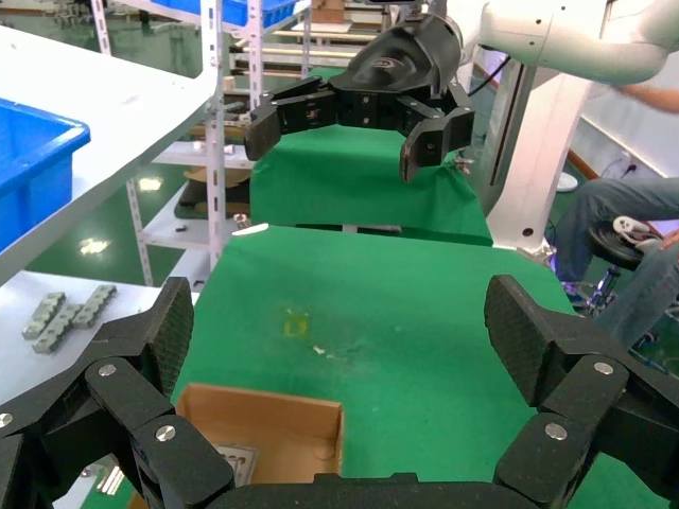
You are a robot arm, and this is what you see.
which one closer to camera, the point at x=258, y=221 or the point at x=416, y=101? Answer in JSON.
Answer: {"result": "point at x=416, y=101"}
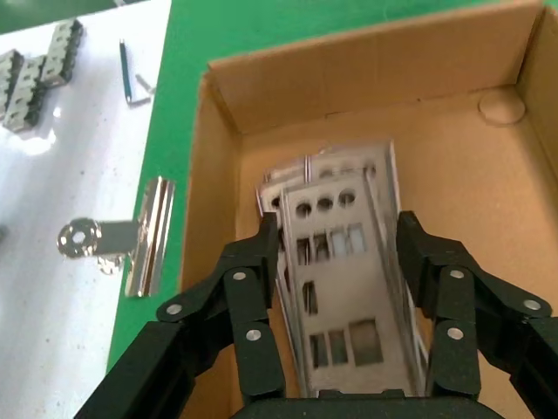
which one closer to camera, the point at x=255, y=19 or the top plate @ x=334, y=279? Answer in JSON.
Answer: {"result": "top plate @ x=334, y=279"}
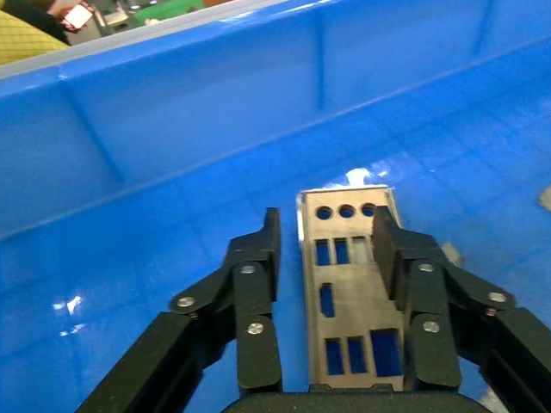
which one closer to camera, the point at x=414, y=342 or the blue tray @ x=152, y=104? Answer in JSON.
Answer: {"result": "point at x=414, y=342"}
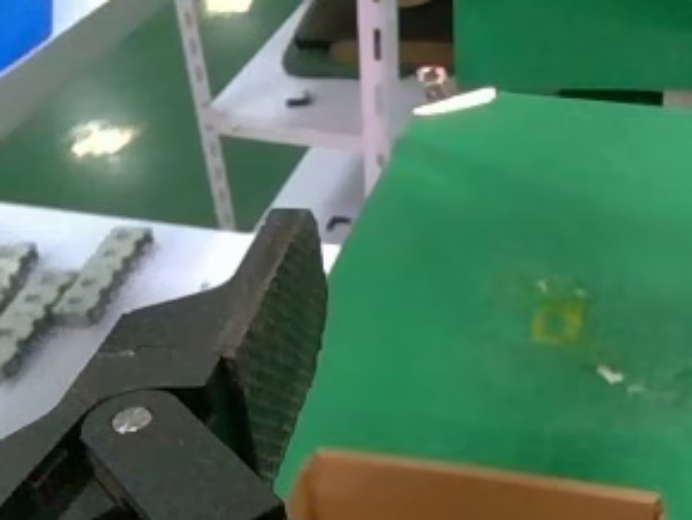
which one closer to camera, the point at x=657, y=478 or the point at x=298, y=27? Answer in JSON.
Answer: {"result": "point at x=657, y=478"}
